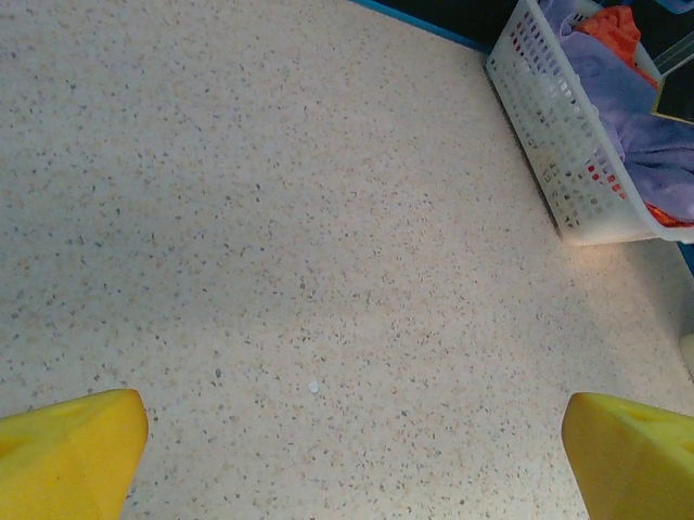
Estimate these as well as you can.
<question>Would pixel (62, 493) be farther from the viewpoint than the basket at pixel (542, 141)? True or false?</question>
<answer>False.</answer>
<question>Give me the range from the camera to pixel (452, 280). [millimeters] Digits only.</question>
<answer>380</answer>
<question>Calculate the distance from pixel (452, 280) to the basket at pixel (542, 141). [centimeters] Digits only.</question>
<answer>23.2</answer>
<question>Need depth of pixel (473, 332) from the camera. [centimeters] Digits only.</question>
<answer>36.7</answer>
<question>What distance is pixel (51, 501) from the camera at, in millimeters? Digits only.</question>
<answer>67</answer>
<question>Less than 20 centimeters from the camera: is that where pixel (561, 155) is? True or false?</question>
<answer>False.</answer>
